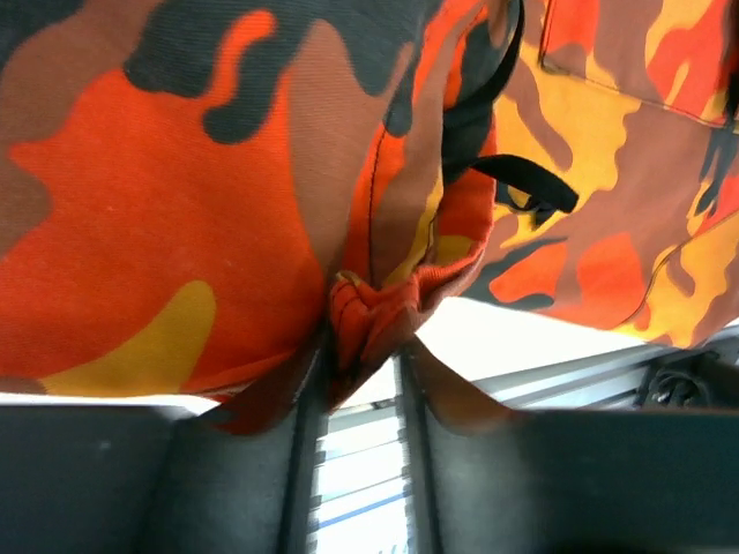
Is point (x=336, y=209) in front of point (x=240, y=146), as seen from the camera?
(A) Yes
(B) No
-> (B)
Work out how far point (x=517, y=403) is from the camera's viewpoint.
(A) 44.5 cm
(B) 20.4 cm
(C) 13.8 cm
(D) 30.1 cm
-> (D)
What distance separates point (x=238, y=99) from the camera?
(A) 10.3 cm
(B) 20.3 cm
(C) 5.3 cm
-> (A)
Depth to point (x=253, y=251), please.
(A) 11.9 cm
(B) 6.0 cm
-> (A)
